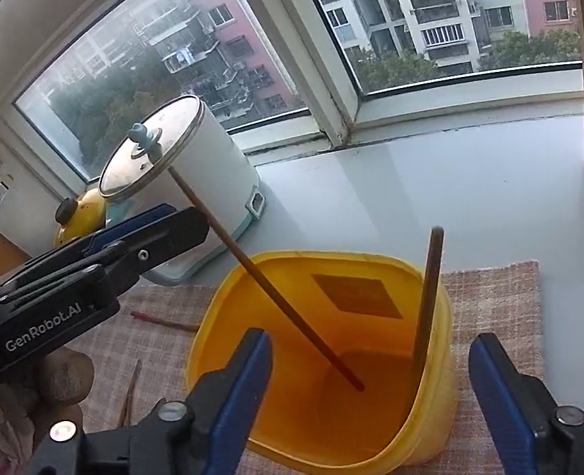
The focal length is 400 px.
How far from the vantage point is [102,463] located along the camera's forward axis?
0.225 ft

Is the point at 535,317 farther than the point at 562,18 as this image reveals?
No

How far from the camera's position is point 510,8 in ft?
1.110

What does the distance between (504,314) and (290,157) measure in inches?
14.42

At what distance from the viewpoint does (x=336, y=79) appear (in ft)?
1.516

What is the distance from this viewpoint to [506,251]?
313 millimetres

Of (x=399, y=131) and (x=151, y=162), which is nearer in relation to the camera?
(x=151, y=162)

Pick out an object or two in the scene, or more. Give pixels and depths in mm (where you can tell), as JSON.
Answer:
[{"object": "yellow plastic container", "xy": [436, 440]}, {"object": "glass lid", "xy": [171, 131]}, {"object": "loose red-tipped chopstick", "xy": [166, 323], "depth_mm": 469}]

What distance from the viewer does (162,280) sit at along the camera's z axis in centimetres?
45.5

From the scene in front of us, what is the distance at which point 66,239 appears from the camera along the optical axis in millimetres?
579

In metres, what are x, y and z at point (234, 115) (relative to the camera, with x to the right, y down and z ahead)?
(-0.096, -0.191, 0.605)

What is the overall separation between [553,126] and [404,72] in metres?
0.199

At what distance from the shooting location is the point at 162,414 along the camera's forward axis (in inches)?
3.17

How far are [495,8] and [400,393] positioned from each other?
0.413m

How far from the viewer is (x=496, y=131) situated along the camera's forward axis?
0.397 m

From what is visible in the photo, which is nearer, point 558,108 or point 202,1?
point 558,108

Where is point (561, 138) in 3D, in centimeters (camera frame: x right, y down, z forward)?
(28.9, -10.9, 34.6)

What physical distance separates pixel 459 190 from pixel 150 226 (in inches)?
12.41
